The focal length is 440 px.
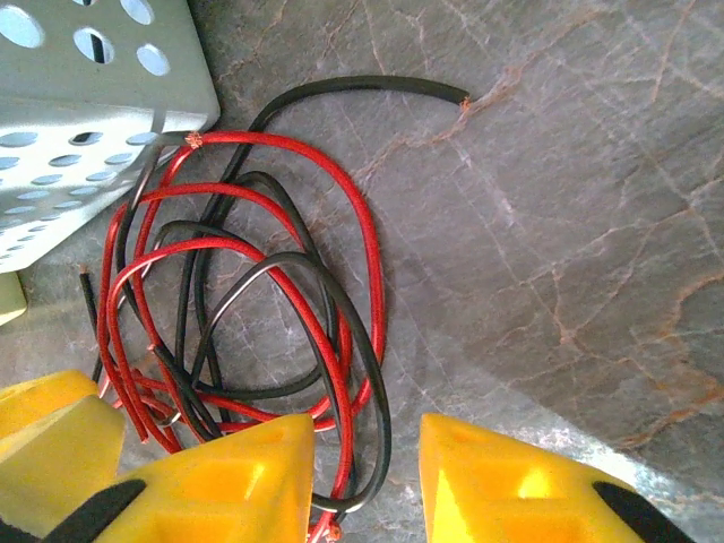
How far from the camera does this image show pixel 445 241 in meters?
0.11

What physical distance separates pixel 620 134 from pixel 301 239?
8.1 centimetres

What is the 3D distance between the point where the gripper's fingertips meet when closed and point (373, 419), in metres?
0.04

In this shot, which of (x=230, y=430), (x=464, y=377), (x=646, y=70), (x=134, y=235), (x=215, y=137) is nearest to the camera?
(x=646, y=70)

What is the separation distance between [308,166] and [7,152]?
7.4cm

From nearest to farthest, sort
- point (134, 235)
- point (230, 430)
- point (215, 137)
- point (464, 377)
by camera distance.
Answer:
point (464, 377)
point (215, 137)
point (230, 430)
point (134, 235)

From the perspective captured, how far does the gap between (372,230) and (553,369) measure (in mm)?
54

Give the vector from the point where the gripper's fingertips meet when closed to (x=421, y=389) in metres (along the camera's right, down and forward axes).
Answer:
(0.014, -0.003, 0.025)

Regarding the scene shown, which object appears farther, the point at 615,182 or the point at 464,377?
the point at 464,377

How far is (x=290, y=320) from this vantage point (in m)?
0.14

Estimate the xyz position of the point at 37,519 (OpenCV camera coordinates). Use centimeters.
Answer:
(-7.8, 6.0, 10.4)

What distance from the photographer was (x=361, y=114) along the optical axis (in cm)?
11.3

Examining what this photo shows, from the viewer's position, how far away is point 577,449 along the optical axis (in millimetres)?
98

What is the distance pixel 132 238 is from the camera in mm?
185

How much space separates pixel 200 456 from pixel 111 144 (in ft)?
0.32

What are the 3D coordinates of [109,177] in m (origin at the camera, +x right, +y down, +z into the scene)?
(-0.088, -0.031, 0.150)

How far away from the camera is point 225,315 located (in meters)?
0.16

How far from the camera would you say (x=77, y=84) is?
101 millimetres

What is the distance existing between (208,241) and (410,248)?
69mm

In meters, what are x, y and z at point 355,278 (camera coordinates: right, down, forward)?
(-0.003, 0.003, 0.124)

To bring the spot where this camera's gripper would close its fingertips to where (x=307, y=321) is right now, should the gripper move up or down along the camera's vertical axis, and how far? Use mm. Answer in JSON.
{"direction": "up", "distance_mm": 20}

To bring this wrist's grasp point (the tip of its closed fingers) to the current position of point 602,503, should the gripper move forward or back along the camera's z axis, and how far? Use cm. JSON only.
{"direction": "back", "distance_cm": 3.5}

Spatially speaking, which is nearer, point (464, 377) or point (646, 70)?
point (646, 70)

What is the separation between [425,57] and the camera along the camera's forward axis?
0.10 m

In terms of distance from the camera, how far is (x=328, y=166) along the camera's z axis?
0.12 m

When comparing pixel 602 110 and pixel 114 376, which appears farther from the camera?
pixel 114 376

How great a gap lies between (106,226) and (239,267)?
3.44 inches
